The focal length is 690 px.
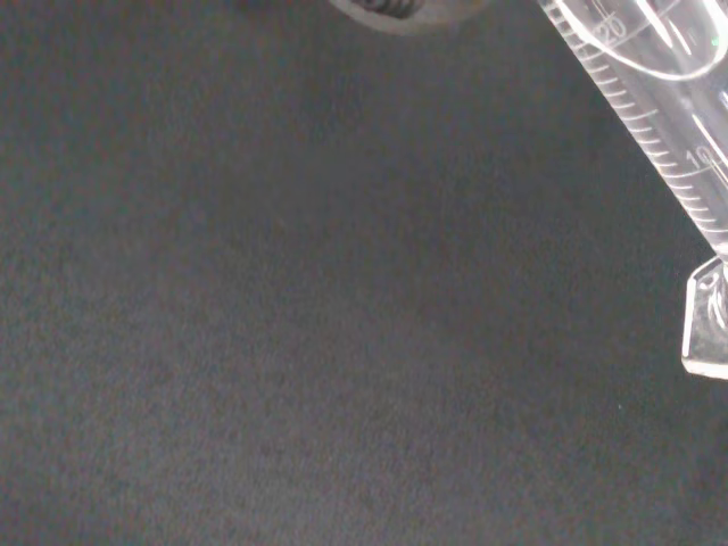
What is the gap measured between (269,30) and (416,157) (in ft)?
0.26

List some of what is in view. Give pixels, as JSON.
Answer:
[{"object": "graduated cylinder", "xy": [660, 126]}]

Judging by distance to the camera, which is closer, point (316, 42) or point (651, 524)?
point (651, 524)

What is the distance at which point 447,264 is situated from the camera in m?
0.27

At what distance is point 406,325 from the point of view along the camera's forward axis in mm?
270

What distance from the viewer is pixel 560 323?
26.2 cm

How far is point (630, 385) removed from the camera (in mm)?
258

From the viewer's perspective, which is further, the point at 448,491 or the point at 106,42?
the point at 106,42

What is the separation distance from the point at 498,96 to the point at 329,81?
0.219ft

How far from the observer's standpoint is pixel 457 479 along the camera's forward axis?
0.870 feet

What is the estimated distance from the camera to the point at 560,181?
263mm

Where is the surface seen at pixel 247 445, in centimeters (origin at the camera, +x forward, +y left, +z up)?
(27.7, 4.8, -6.8)

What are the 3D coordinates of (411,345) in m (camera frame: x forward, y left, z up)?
(0.269, -0.017, -0.028)

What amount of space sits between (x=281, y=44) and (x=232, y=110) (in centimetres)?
3.3

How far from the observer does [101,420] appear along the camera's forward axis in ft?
0.94

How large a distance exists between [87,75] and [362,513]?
211mm

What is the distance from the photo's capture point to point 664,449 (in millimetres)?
255
